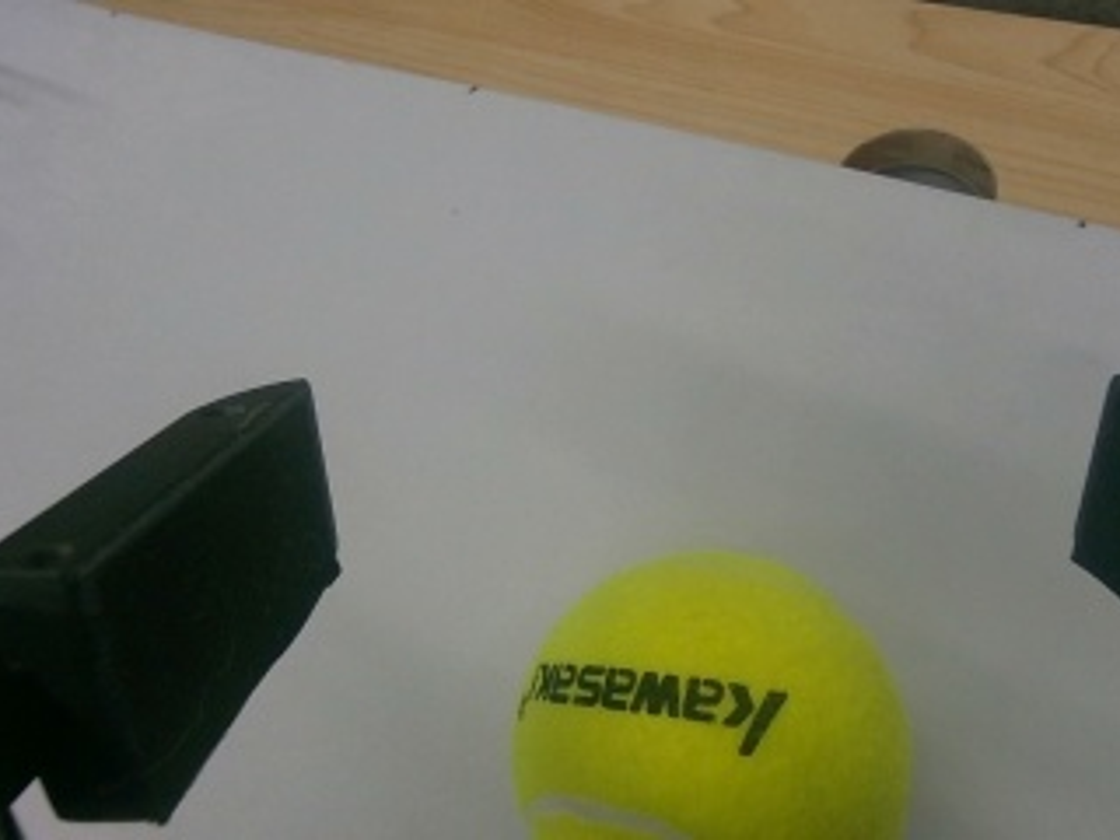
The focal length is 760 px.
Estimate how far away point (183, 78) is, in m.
0.31
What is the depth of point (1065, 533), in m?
0.17
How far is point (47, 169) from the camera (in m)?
0.30
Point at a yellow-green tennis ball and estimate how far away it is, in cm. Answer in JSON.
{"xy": [715, 729], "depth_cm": 10.4}
